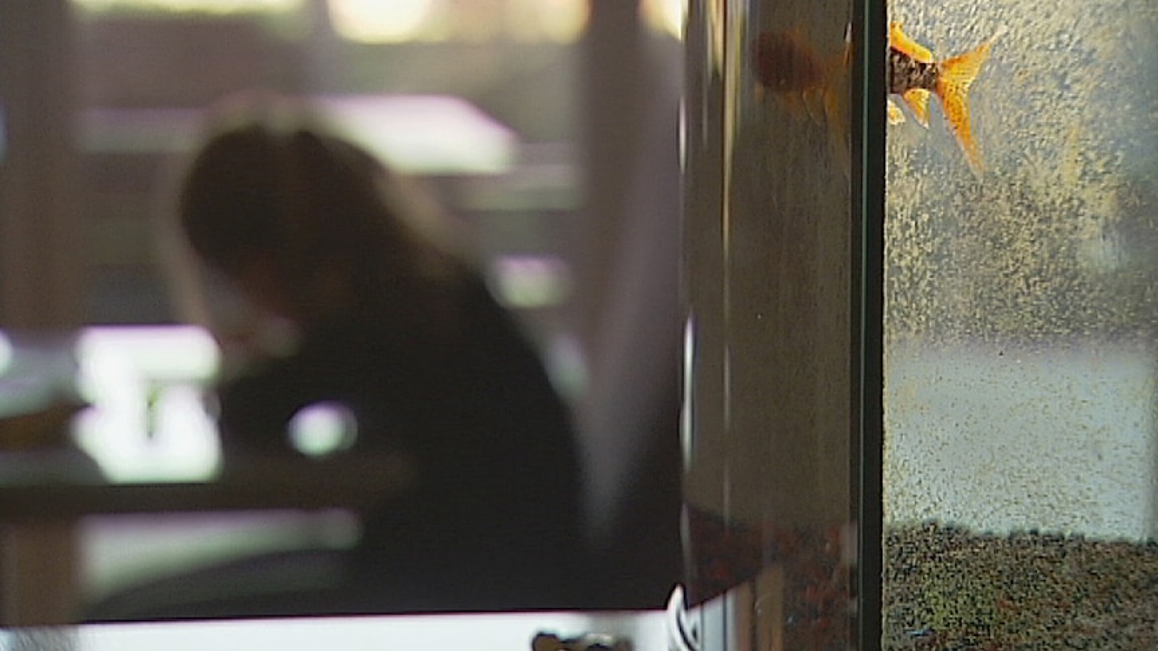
In terms of distance to the camera, which is greater: the surface at (785, 218) or the blurred child silhouette at (388, 368)?
=> the blurred child silhouette at (388, 368)
In this picture, how far from the camera is the surface at (289, 501)? Roughly is fine.
=> 2.4 m
What's the z-distance of the surface at (572, 416) from the camera? Roughly is fine.
=> 2.4 m
At what distance from the camera does the surface at (304, 202) appear? Roughly is fine.
=> 2.3 m
How far does the blurred child silhouette at (388, 368) sit from the surface at (572, 416)? Roughly is fine.
=> 0.2 m
